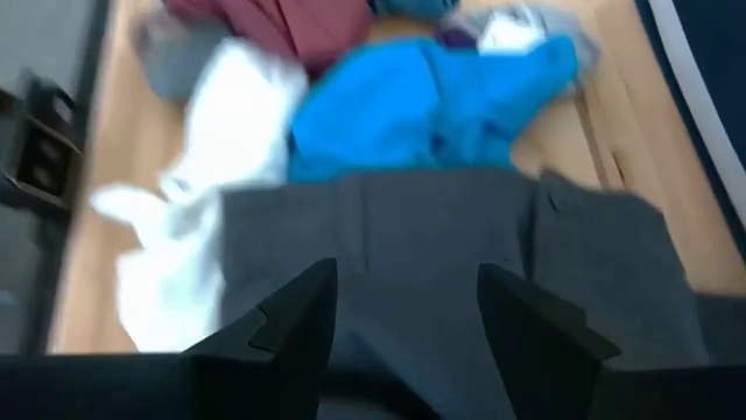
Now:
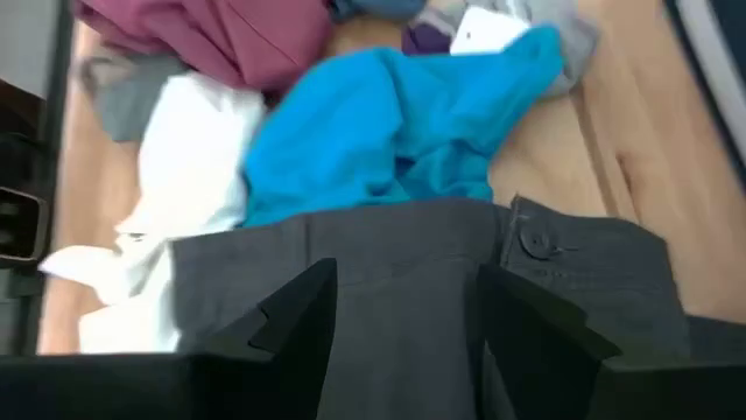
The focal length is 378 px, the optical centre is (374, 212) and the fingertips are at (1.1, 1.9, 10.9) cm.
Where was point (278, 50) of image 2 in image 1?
[326, 33]
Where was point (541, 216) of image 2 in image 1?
[565, 189]
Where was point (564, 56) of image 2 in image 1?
[576, 64]
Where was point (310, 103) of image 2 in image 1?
[356, 80]
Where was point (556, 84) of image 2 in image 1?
[567, 87]
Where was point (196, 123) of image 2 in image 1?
[246, 87]
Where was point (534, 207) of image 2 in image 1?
[560, 181]
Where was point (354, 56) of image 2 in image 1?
[397, 47]
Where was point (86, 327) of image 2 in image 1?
[122, 268]
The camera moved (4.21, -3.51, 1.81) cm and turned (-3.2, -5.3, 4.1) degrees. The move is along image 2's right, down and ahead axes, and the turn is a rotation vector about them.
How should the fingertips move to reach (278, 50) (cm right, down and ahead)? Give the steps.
Same point in image 1: (326, 33)
Lens distortion: small
Without the rotation = (326, 33) rotated by (3.2, 5.3, -4.1) degrees = (347, 11)
Shift in x = 347 - 278 = 69 px
Pixels from centre = 347 - 374 = -27 px
Depth = (focal length · move right - pixels from centre · move ahead) / shift = (378 · 4.21 - (-27) · 1.81) / 69 = (1591.38 - (-48.87)) / 69 = 1640.25 / 69 = 23.8 cm
Right of the camera = (x - centre x) · depth / focal length = (278 - 374) · 23.8 / 378 = -6.0 cm
Down from the camera = (y - centre y) · depth / focal length = (50 - 212) · 23.8 / 378 = -10.2 cm
From the fingertips = (right, down, depth) - fingertips = (-6.0, -10.2, 23.8) - (1.1, 1.9, 10.9) = (-7.1, -12.1, 12.9) cm
If I closed now, would that point be between the fingertips? no
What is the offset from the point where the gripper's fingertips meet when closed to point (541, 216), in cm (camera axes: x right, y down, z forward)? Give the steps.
Same point in image 1: (565, 189)
Lens distortion: small
Without the rotation = (565, 189) rotated by (3.2, 5.3, -4.1) degrees = (609, 150)
Shift in x = 609 - 541 = 68 px
Pixels from centre = 609 - 374 = 235 px
Depth = (focal length · move right - pixels from centre · move ahead) / shift = (378 · 4.21 - 235 · 1.81) / 68 = (1591.38 - 425.35) / 68 = 1166.03 / 68 = 17.1 cm
Right of the camera = (x - centre x) · depth / focal length = (541 - 374) · 17.1 / 378 = 7.6 cm
Down from the camera = (y - centre y) · depth / focal length = (216 - 212) · 17.1 / 378 = 0.2 cm
From the fingertips = (right, down, depth) - fingertips = (7.6, 0.2, 17.1) - (1.1, 1.9, 10.9) = (6.5, -1.7, 6.2) cm
If I closed now, would that point be between the fingertips? no
